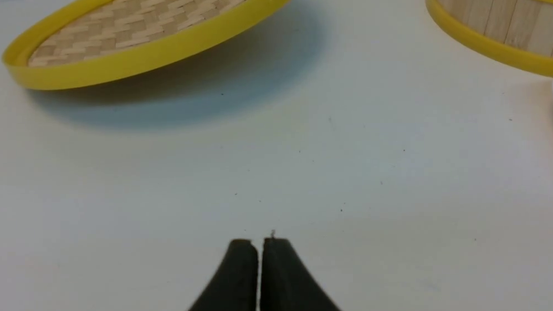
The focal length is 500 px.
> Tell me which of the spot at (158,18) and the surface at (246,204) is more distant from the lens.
the spot at (158,18)
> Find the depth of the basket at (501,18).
39.7 cm
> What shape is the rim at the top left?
Curved, like part of a circle
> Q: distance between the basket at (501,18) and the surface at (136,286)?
33.1 cm
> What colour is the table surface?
The table surface is white or pale grey.
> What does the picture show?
A mostly bare pale surface with two yellow-rimmed woven items partly in view at the top and dark gripper tips at the bottom.
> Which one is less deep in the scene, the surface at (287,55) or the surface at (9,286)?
the surface at (9,286)
